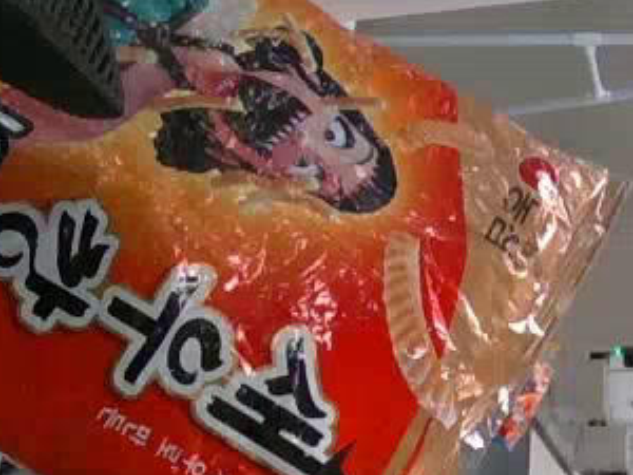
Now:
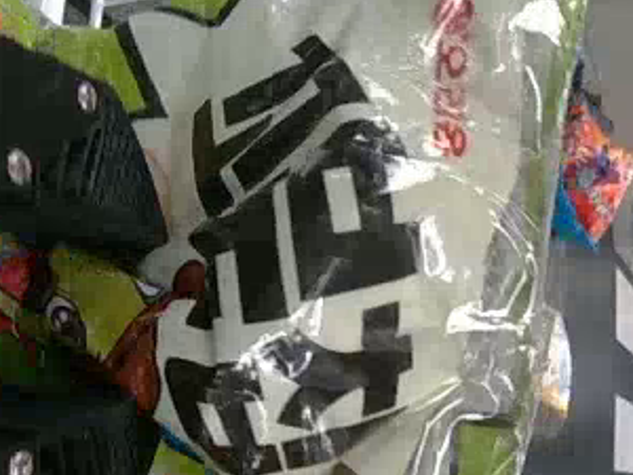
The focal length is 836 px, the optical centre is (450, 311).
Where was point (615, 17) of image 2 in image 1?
hidden
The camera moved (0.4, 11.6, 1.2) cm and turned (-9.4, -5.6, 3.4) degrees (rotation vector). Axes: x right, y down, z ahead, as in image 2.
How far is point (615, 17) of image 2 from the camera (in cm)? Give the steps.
Match in image 1: hidden, so can't triangulate
Depth by eye ~ 162.6 cm
